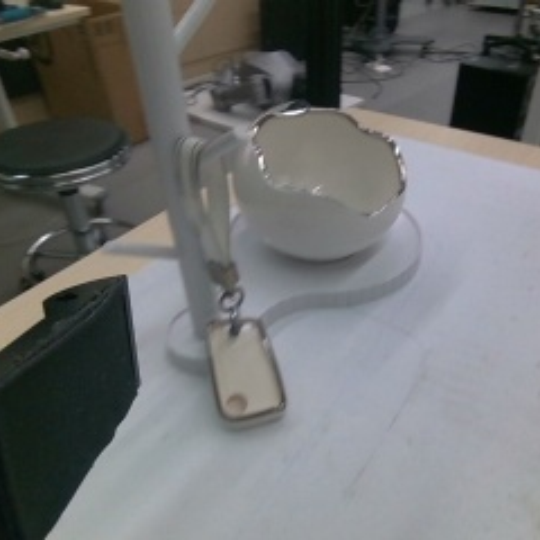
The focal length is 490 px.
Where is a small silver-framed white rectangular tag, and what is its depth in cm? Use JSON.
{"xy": [244, 370], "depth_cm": 30.1}
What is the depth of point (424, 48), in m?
3.572
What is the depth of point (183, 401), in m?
0.300
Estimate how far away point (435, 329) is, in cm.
35.1
